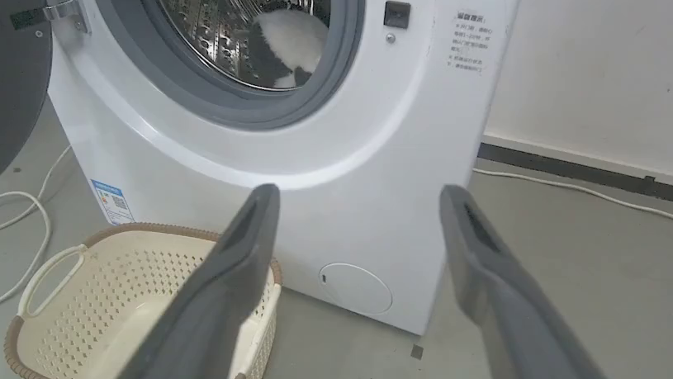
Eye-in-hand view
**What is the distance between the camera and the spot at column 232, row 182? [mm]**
553 millimetres

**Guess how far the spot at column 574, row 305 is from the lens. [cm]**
67.8 centimetres

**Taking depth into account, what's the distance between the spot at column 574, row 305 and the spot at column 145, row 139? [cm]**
73.1 centimetres

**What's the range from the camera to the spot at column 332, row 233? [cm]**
53.6 centimetres

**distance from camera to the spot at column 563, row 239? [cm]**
78.9 centimetres

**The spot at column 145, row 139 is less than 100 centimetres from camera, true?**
Yep

